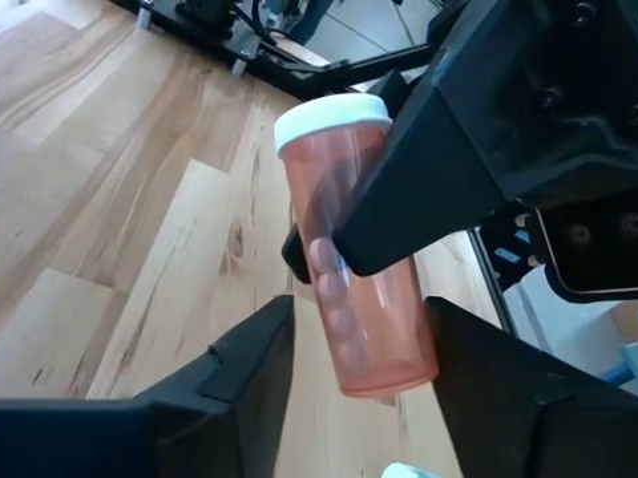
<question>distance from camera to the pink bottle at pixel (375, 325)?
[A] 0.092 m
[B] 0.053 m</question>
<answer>A</answer>
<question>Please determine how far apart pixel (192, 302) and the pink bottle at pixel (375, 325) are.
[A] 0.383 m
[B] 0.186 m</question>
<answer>B</answer>
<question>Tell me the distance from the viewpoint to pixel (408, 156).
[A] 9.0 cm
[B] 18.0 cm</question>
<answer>A</answer>
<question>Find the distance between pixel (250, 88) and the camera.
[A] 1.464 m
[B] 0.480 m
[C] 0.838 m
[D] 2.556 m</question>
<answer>B</answer>
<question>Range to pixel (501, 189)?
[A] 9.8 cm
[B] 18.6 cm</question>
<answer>A</answer>
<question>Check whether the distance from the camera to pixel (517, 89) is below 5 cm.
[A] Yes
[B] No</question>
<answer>B</answer>
